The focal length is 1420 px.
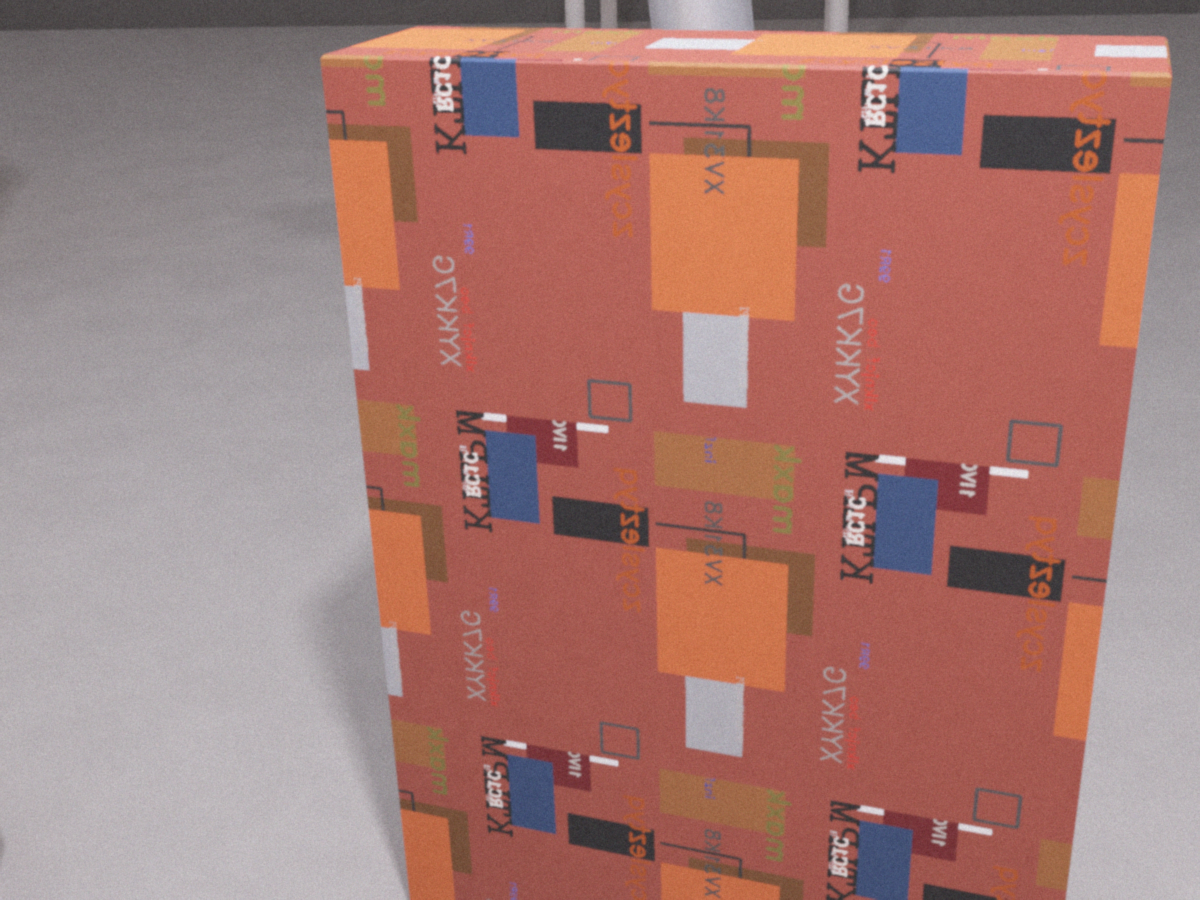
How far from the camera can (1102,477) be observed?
334 mm

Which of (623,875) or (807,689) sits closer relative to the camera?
(807,689)

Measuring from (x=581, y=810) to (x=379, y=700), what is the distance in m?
0.178

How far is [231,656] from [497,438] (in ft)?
0.931

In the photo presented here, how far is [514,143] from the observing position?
350mm

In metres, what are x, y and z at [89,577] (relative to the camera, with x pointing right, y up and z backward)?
(-0.248, -0.062, -0.689)

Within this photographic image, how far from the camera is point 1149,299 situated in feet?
3.381

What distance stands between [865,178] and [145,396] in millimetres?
685

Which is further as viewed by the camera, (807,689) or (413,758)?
(413,758)

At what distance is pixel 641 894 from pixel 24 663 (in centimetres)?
32.5

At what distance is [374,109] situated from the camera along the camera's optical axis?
1.179 feet

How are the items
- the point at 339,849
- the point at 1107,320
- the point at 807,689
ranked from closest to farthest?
the point at 1107,320, the point at 807,689, the point at 339,849

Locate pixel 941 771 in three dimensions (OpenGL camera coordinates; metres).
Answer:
(0.092, -0.086, -0.381)

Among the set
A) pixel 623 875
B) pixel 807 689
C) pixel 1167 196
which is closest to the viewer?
pixel 807 689

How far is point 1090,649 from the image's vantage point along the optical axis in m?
0.352

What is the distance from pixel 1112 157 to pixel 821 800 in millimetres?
192

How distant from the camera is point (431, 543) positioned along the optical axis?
40.7cm

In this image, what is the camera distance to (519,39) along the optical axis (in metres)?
0.374

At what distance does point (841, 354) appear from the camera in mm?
344

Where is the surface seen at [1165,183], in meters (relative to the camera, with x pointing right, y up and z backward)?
(0.537, 0.253, -1.348)

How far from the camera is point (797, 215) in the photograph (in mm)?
334

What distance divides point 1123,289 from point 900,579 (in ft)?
0.302

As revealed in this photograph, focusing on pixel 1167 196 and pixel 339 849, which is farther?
pixel 1167 196
